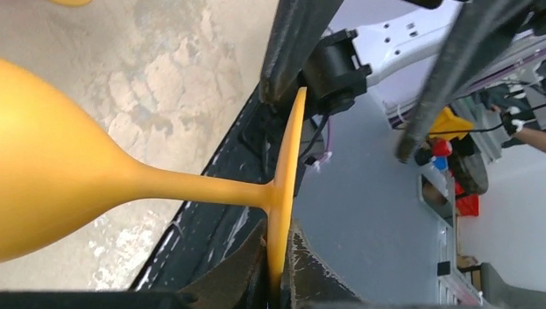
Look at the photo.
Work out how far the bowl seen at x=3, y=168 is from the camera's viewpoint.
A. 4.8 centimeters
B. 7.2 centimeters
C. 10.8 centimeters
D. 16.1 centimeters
C
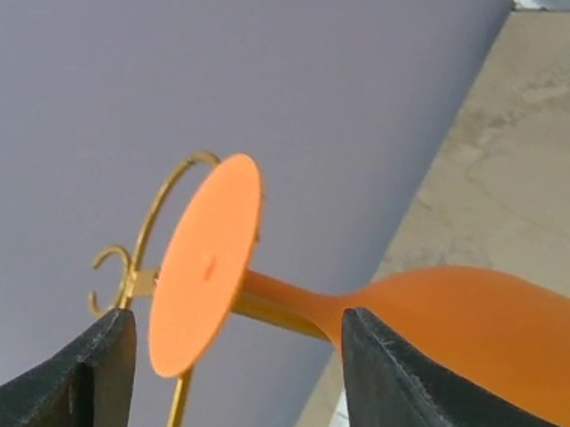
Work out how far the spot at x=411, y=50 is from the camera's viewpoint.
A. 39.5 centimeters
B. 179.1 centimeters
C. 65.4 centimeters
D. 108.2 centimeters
C
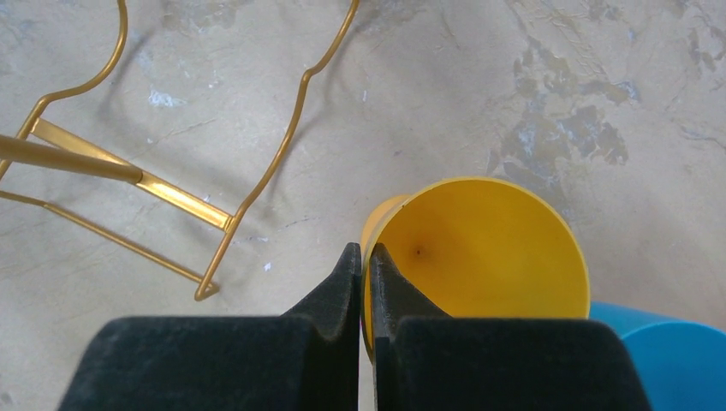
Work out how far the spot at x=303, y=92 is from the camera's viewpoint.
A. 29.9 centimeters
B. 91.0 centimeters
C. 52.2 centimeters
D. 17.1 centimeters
A
